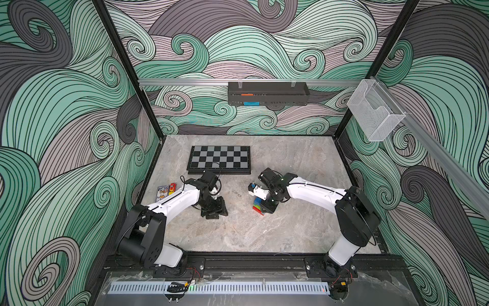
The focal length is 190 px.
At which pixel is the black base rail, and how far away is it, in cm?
(380, 262), 77.7 cm
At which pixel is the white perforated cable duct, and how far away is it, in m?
(200, 287), 0.710 m
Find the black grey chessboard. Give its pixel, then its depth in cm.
(227, 160), 106.2 cm
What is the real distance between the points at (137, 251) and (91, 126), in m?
0.53
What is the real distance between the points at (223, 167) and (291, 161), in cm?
40.5
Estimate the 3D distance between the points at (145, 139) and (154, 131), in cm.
13.1
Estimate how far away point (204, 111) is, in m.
1.14
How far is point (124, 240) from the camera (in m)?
0.44
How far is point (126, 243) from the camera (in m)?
0.44
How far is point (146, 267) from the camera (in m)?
0.43
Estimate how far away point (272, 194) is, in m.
0.74
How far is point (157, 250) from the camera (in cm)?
45.5
